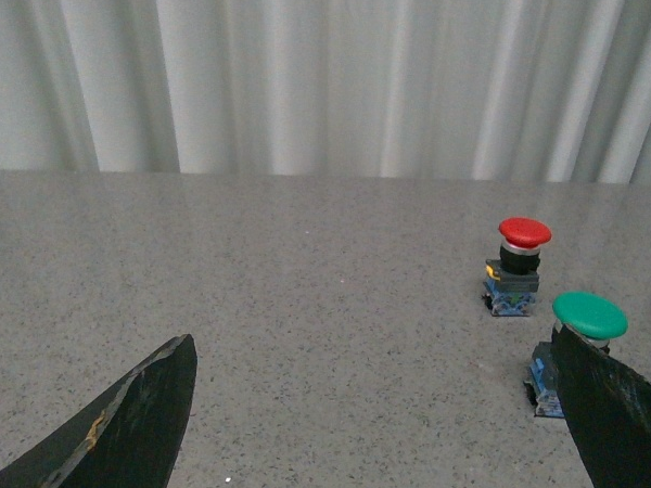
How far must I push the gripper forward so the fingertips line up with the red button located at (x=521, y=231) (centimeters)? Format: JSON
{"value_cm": 21.4}
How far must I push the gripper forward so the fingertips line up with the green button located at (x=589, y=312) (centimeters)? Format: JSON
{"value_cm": 11.6}
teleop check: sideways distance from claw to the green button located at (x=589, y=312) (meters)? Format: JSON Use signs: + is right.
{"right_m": 0.140}
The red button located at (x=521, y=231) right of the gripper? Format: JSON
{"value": true}
